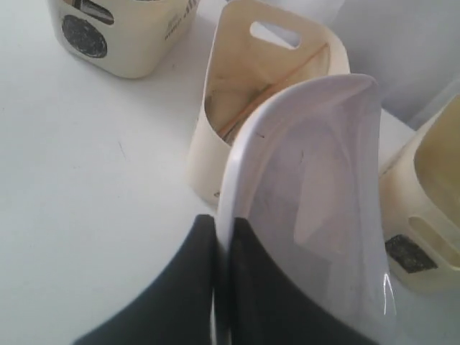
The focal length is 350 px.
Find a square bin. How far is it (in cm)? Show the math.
Pixel: (424, 215)
Edges: (419, 128), (419, 291)
Size in pixels = 291 - 128 = 163 px
Actual size ≈ 21.6 cm
Depth = focal length × actual size / size in pixels = 350 × 21.6 / 163 = 46.4 cm
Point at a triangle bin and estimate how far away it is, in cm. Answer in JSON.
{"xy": [266, 57], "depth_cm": 54.1}
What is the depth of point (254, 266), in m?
0.089
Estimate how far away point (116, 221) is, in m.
0.428
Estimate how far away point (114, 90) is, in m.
0.534
